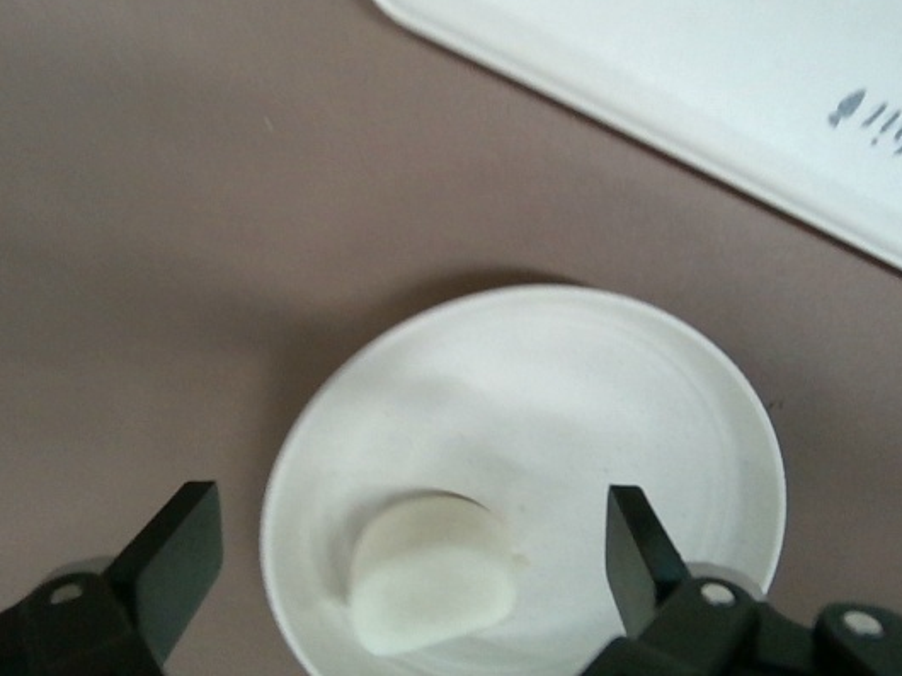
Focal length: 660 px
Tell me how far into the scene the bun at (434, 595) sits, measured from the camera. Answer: 24.2 cm
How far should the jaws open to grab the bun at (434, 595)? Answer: 6.4 cm
